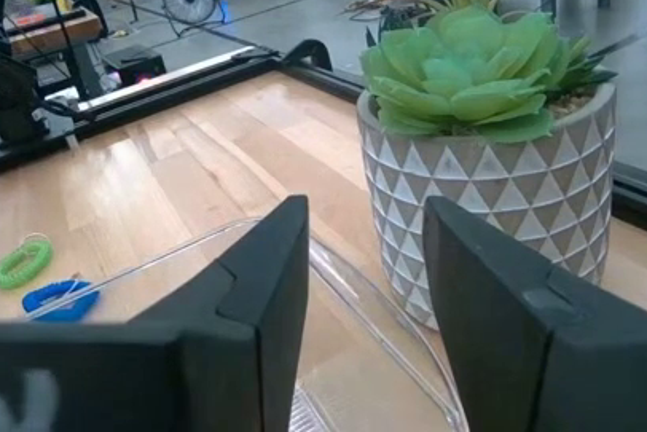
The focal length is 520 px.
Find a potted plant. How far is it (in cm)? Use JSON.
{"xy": [485, 107], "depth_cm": 21.2}
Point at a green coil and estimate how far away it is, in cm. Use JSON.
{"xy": [27, 259], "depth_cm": 45.5}
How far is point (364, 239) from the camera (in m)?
0.383
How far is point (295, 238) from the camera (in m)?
0.084
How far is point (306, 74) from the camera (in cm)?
74.3
